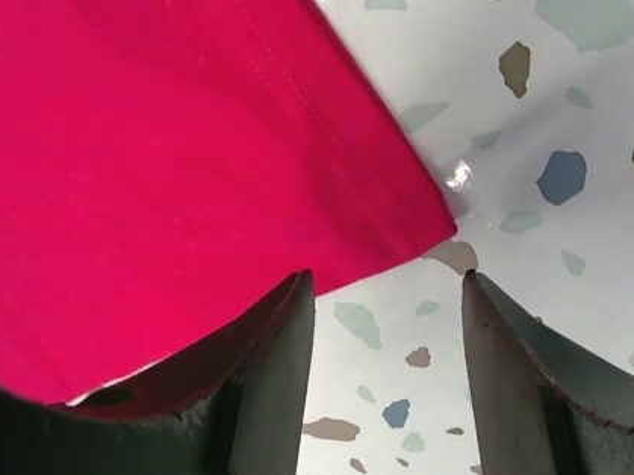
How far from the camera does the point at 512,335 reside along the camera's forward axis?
0.10m

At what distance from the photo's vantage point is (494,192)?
6.28 inches

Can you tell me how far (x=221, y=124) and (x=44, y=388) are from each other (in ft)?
0.57

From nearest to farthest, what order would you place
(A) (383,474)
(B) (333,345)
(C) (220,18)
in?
(C) (220,18)
(B) (333,345)
(A) (383,474)

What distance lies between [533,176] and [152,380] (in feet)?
0.36

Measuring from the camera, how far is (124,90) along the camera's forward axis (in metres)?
0.19

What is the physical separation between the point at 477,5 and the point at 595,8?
2.7 cm

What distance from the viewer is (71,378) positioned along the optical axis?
0.899 feet

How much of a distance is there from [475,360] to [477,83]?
0.07 metres

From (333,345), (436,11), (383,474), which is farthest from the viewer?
(383,474)

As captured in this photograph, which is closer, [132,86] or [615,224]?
[615,224]

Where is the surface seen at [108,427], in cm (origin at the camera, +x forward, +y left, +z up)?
(4.6, 1.5, -1.4)

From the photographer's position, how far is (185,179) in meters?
0.20

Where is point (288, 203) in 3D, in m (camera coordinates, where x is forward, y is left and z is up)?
(0.185, 0.008, 0.011)

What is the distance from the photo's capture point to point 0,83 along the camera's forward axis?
0.665ft

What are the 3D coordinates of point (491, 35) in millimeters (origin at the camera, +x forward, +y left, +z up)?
(139, -42, 49)

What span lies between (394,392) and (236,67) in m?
0.12

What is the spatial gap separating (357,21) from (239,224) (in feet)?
0.25

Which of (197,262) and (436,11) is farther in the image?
(197,262)

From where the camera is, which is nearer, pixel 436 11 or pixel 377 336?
pixel 436 11

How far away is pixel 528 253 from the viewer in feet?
0.54

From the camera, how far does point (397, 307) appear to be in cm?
19.2

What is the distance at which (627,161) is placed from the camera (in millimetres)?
141
